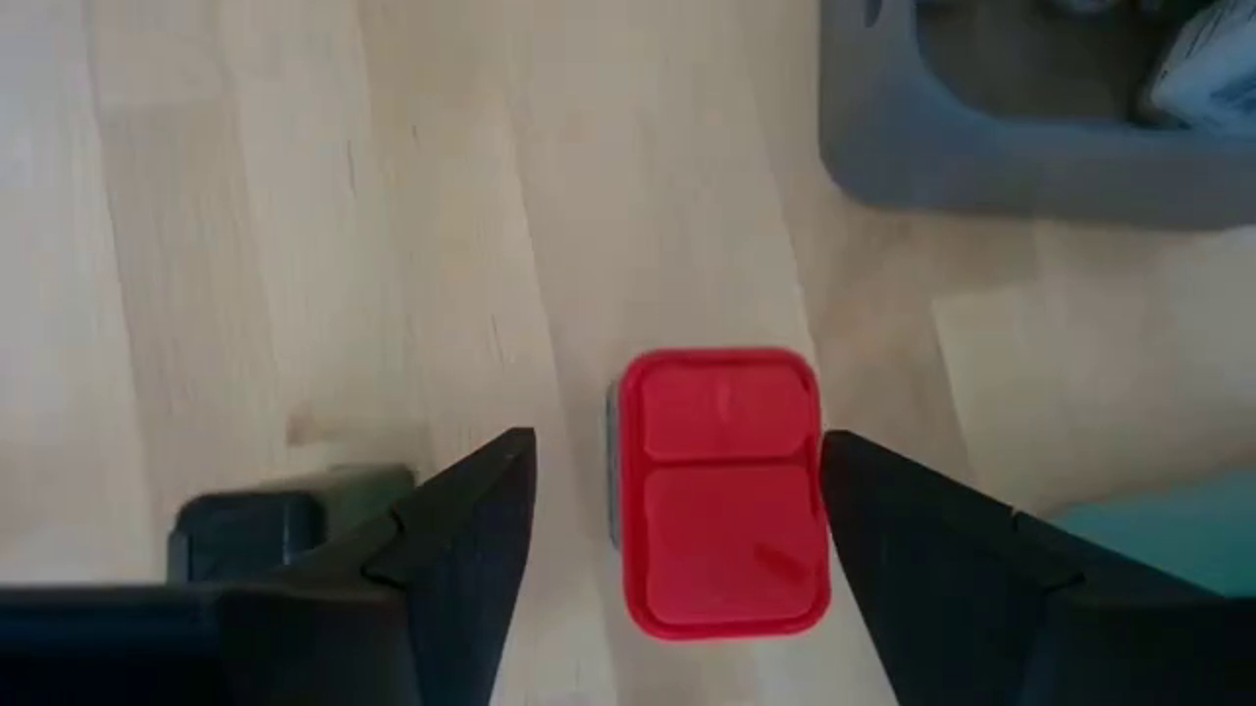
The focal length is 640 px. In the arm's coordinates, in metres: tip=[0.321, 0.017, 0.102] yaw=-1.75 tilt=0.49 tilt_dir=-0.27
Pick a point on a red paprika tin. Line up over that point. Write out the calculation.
Red paprika tin: at (721, 493)
Going straight down, the gripper lands at: (663, 451)
Error right in the picture ≈ 0.013 m
Error up in the picture ≈ -0.010 m
Picture right, in the arm's axes = (cos(yaw), sin(yaw)) = (cos(-1.75), sin(-1.75)) = (-0.178, -0.984)
Picture up, in the arm's axes = (-sin(yaw), cos(yaw)) = (0.984, -0.178)
Move = error right × picture right + error up × picture up = 0.013 × (-0.178, -0.984) + (-0.010) × (0.984, -0.178) = (-0.012, -0.011) m
New position = tip + move = (0.321, 0.017) + (-0.012, -0.011) = (0.309, 0.006) m
Distance to move = √((-0.012)² + (-0.011)²) = 0.016 m
Lined up before the move (within 0.02 m)? 0.016 < 0.02, so yes
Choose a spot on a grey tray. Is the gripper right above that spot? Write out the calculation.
Grey tray: at (1021, 138)
Going straight down, the gripper lands at: (663, 451)
Error right in the picture ≈ 0.093 m
Error up in the picture ≈ 0.079 m
Picture right, in the arm's axes = (cos(yaw), sin(yaw)) = (cos(-1.75), sin(-1.75)) = (-0.178, -0.984)
Picture up, in the arm's axes = (-sin(yaw), cos(yaw)) = (0.984, -0.178)
Move = error right × picture right + error up × picture up = 0.093 × (-0.178, -0.984) + 0.079 × (0.984, -0.178) = (0.061, -0.106) m
New position = tip + move = (0.321, 0.017) + (0.061, -0.106) = (0.382, -0.089) m
Distance to move = √(0.061² + (-0.106)²) = 0.122 m
Lined up (within 0.02 m)? 0.122 ≥ 0.02, so no
